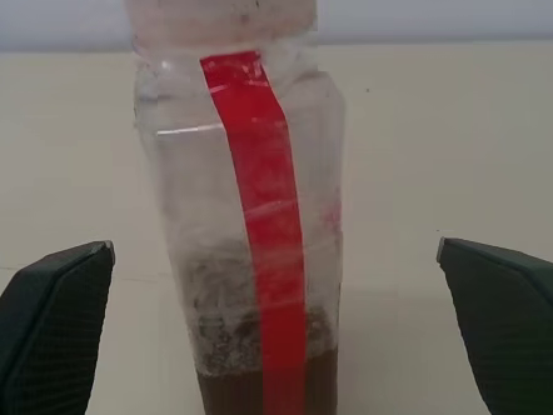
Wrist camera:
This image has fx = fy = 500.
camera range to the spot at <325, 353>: 14.8 centimeters
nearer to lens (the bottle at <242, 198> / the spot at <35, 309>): the spot at <35, 309>
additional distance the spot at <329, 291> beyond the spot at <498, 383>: 5.5 centimeters
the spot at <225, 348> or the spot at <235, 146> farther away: the spot at <225, 348>
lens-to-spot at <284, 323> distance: 13.5 centimeters
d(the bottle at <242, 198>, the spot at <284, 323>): 4.3 centimeters
